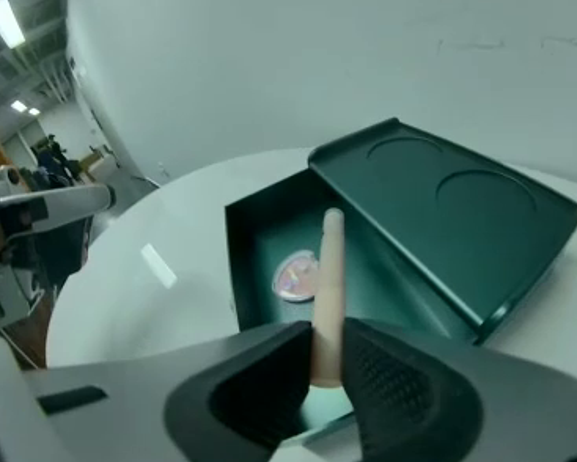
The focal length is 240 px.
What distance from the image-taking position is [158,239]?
388mm

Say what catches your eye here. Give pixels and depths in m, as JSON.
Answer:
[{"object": "stick", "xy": [329, 275], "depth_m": 0.131}, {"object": "compact", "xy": [294, 275], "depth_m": 0.234}]

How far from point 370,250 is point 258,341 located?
16.8 cm

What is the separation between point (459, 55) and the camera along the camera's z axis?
0.205 m

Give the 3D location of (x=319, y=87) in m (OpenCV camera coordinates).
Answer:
(0.052, -0.267, 0.390)

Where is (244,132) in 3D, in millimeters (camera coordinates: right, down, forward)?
(-135, -285, 662)

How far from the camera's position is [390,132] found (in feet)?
0.857

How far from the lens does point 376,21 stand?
0.244m

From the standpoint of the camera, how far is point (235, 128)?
67.8cm

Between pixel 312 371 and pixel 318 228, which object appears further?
pixel 318 228

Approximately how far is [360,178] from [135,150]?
246.4 cm

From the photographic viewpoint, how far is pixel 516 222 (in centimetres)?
12.3

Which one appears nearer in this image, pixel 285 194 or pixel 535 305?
pixel 535 305

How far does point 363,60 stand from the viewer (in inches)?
11.83

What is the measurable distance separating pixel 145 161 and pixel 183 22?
73.60 inches

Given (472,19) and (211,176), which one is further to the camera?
(211,176)

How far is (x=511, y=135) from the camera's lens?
0.222 metres

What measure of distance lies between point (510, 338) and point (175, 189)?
1.955 ft
